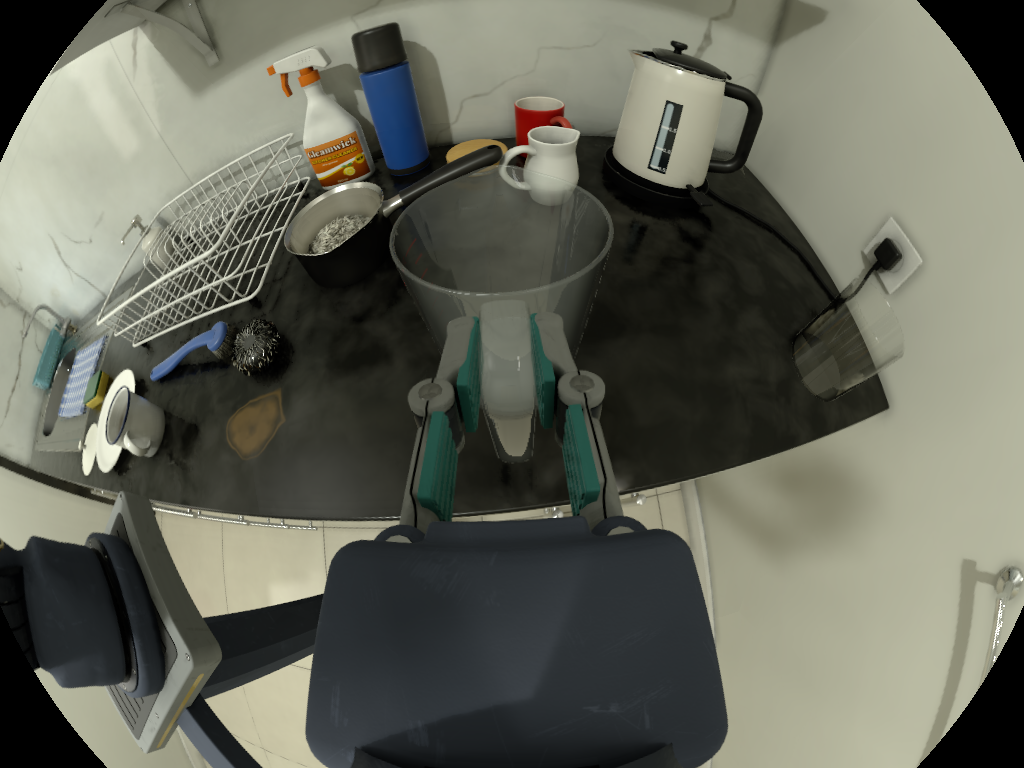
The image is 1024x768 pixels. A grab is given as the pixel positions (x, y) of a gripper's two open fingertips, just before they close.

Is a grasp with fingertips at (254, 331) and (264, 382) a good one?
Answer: Yes

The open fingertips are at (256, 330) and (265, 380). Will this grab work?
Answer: Yes

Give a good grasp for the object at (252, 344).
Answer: [[242, 382], [282, 323]]

